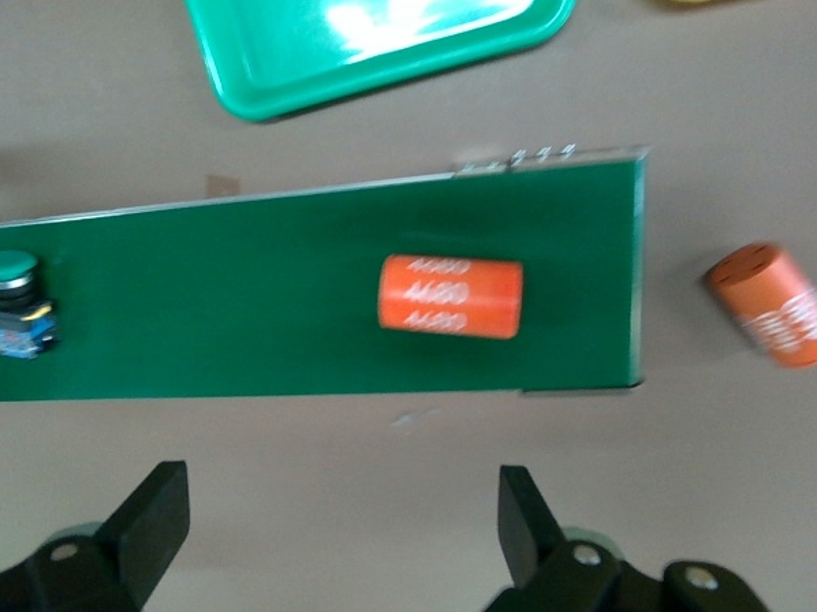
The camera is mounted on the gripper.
1. If the arm must stay on the far side of the orange cylinder @ column 429, row 294 from the green button @ column 11, row 264, which side of the orange cylinder @ column 429, row 294 should it be on, right or left?
1) right
2) left
1)
2. If this image were projected onto a thin screen and watched from in front of the screen, would the green button @ column 11, row 264 appear to the left or right of the orange cylinder @ column 429, row 294?
1) left
2) right
1)
